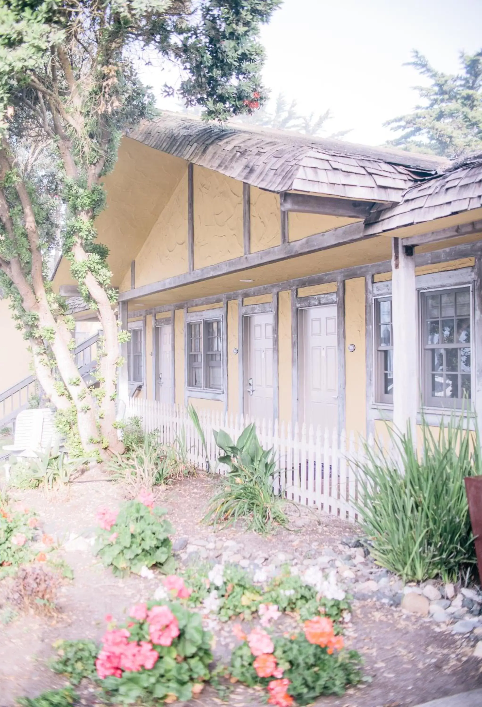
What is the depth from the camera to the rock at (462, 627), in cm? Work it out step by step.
Edge pixels: (452, 627), (475, 627)
Actual span across the line of sight ≈ 14.0 cm
Span in the image = 475 − 452 = 23 px
Focal length ≈ 600 px
Distance = focal length × actual span ÷ span in the image = 600 × 14.0 ÷ 23 = 365.2 cm
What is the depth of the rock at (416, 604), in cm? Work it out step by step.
Edge pixels: (401, 600), (429, 608)
Actual span across the line of sight ≈ 19.2 cm
Span in the image = √((429 − 401)² + (608 − 600)²) = 29 px
Distance = focal length × actual span ÷ span in the image = 600 × 19.2 ÷ 29 = 397.2 cm
